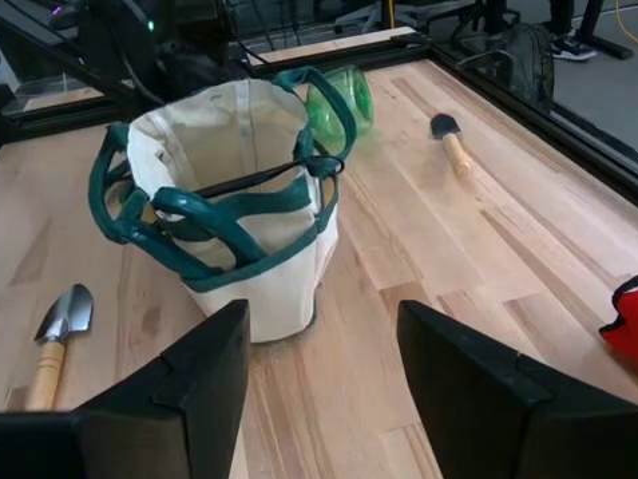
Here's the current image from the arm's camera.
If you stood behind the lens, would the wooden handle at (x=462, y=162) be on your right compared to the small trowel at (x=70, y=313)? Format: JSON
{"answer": "yes"}

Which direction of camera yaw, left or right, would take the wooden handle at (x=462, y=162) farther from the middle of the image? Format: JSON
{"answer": "left"}

